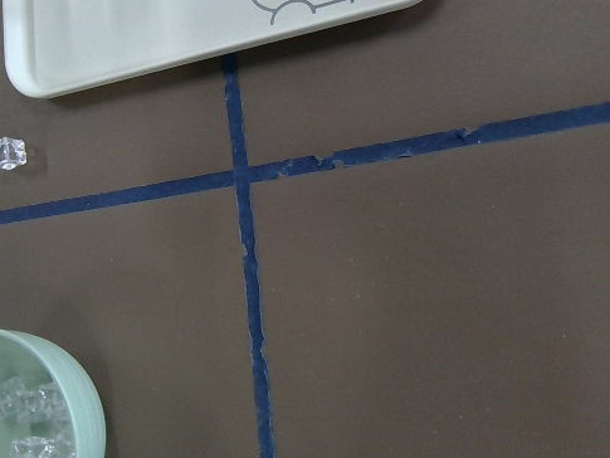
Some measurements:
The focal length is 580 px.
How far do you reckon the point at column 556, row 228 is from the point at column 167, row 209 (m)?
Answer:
approx. 0.226 meters
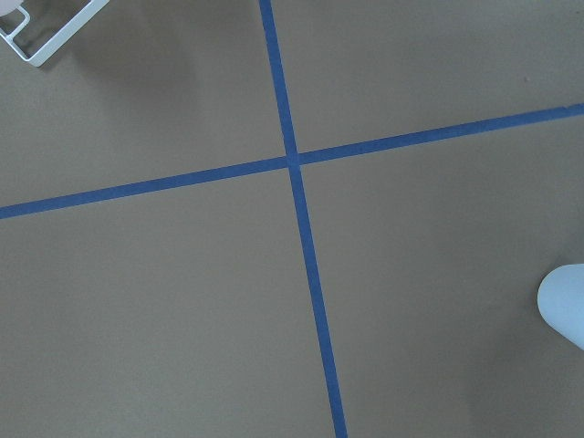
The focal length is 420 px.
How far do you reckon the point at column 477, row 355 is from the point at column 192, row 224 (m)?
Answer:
approx. 0.267 meters
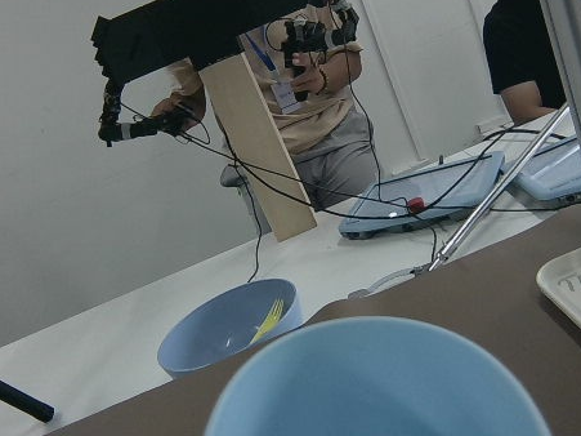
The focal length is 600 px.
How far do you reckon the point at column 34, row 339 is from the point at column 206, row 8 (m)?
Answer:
approx. 0.816 meters
